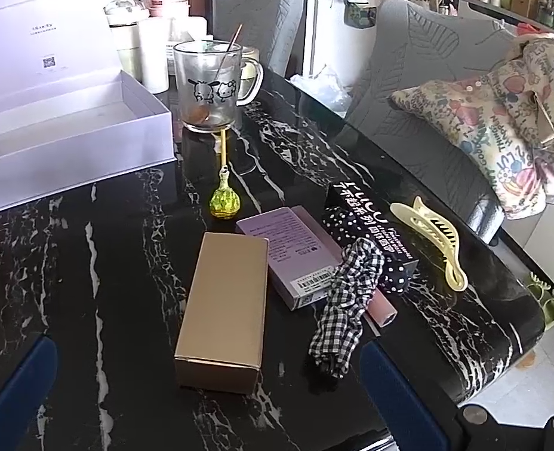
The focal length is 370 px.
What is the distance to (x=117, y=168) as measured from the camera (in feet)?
1.176

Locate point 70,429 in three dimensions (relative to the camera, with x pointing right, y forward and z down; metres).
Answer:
(-0.111, 0.160, 0.118)

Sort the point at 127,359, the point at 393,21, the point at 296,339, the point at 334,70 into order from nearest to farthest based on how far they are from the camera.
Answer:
the point at 127,359, the point at 296,339, the point at 393,21, the point at 334,70

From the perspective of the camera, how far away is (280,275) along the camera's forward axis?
25.6cm

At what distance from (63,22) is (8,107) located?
0.184 metres

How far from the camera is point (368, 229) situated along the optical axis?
0.301 meters

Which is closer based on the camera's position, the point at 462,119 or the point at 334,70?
the point at 462,119

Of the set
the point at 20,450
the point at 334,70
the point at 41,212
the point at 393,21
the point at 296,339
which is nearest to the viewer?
the point at 20,450

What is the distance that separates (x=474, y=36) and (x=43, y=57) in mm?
731

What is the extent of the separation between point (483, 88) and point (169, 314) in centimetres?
51.3

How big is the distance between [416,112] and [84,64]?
514mm

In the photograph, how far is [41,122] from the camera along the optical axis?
453 millimetres

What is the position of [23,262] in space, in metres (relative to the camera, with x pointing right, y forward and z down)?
(-0.208, 0.250, 0.032)

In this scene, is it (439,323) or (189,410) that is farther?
(439,323)

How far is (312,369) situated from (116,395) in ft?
0.398

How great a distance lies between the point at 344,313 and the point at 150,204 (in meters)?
0.207

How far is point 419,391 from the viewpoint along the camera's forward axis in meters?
0.084

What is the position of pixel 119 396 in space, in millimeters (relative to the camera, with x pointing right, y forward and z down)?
(-89, 184, 101)

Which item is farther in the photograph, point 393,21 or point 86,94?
point 393,21

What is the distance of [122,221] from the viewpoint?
0.307 meters

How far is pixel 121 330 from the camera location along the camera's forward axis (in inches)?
8.68

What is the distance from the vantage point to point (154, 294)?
0.248m

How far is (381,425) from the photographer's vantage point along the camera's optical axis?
0.192 m
